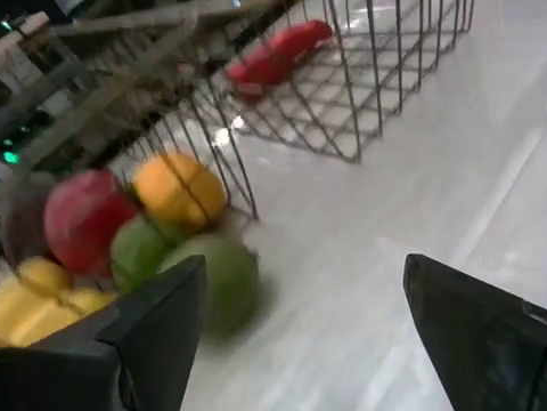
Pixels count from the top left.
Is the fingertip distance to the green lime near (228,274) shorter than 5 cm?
No.
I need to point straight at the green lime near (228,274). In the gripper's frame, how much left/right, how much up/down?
Left by 3.1 cm, down by 3.6 cm.
